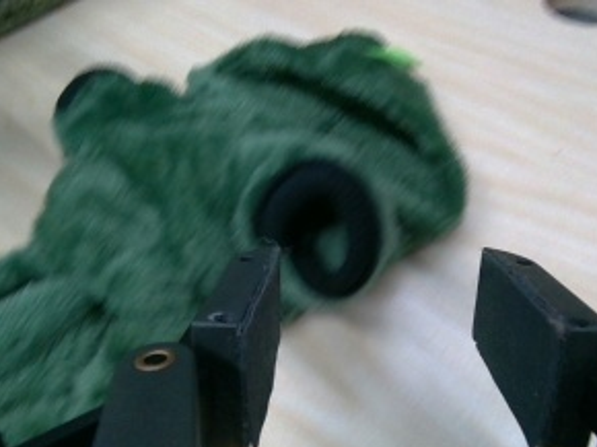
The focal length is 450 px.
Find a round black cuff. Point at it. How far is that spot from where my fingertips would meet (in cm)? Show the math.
Where the fingertips would meet: at (370, 273), depth: about 11.2 cm
Round black cuff: at (328, 225), depth: about 14.8 cm
Ahead = object depth - fingertip depth = 14.8 - 11.2 = 3.6 cm
Right of the fingertips: about -1.1 cm
Down from the fingertips: about -1.4 cm
Straight-line distance = sqrt(ahead^2 + right^2 + down^2) = sqrt(3.6^2 + (-1.1)^2 + (-1.4)^2) = 4.0 cm
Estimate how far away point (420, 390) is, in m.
0.157
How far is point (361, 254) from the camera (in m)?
0.135
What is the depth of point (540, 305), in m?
0.077
